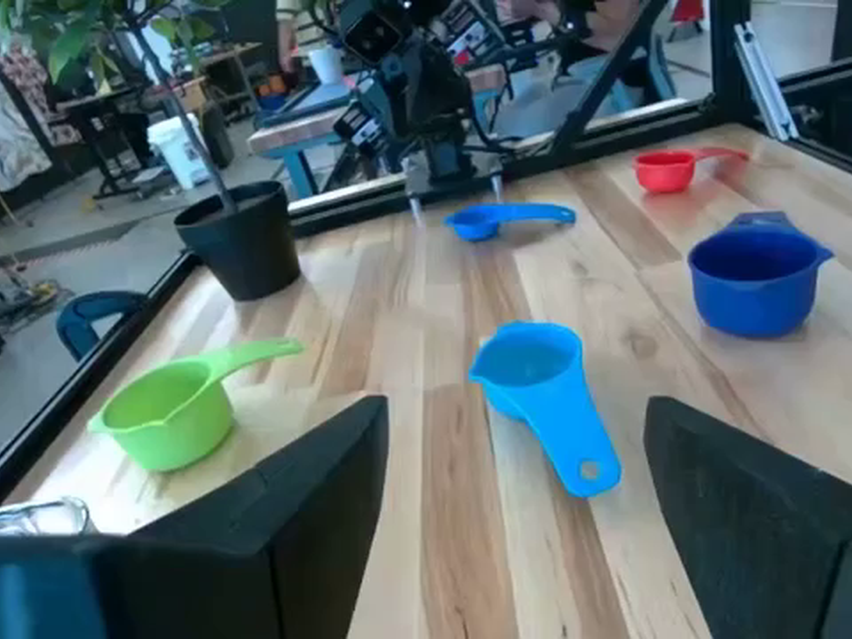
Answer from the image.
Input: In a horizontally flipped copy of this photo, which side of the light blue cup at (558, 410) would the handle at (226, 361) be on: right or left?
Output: right
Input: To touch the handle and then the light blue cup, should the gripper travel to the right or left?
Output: right
